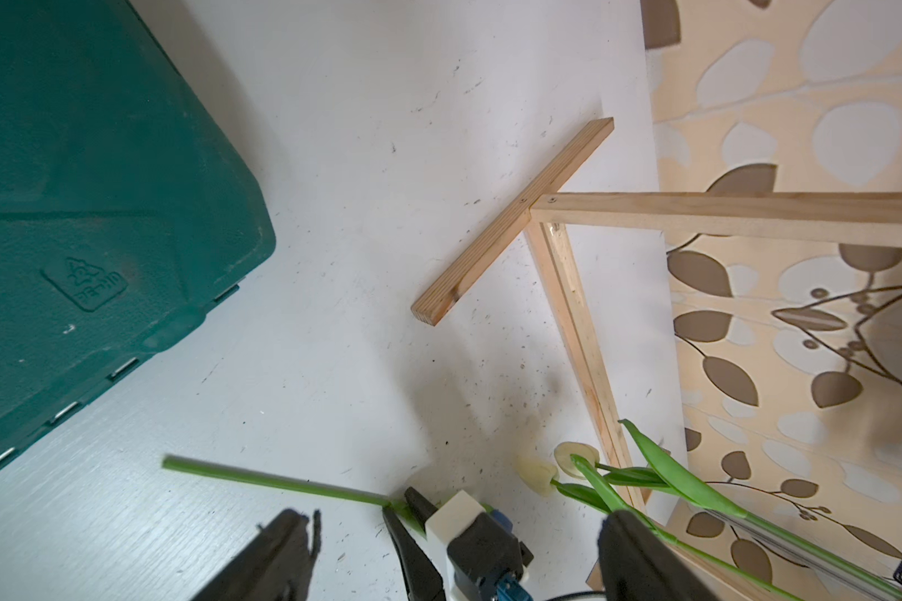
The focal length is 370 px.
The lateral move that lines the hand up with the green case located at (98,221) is 12.6 centimeters left.
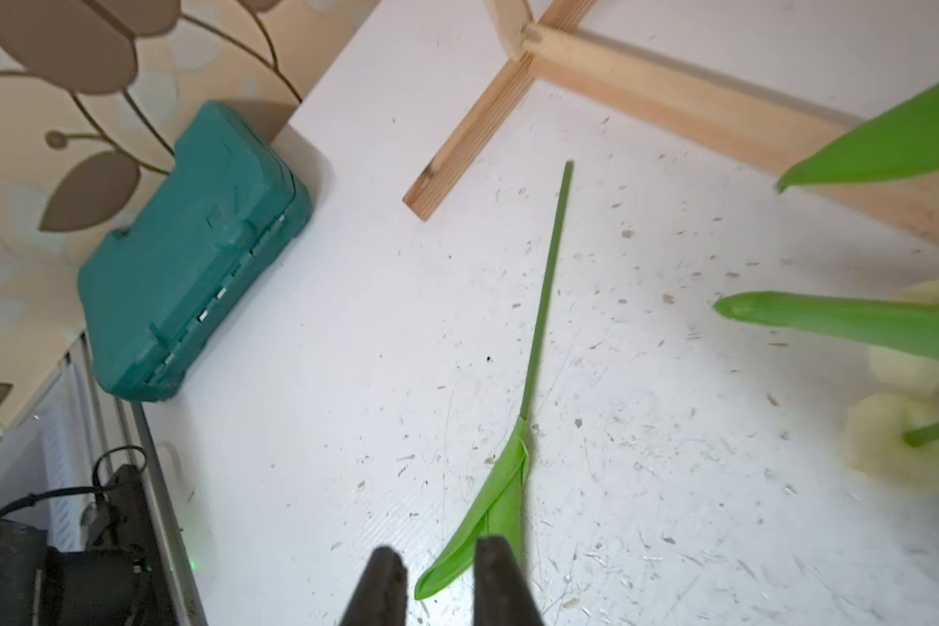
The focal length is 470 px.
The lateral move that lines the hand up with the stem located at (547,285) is 7.1 centimeters right.
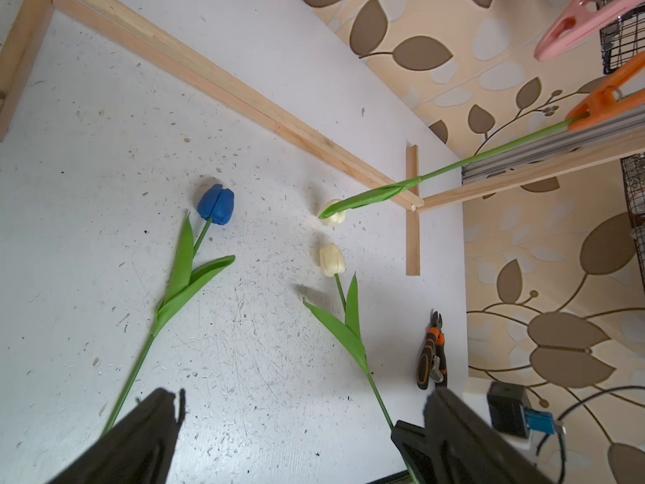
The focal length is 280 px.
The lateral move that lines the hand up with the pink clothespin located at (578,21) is 20.6 centimeters right.
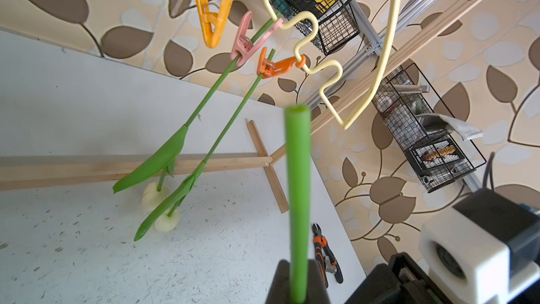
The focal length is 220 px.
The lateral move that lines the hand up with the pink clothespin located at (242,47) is 5.6 centimeters left.
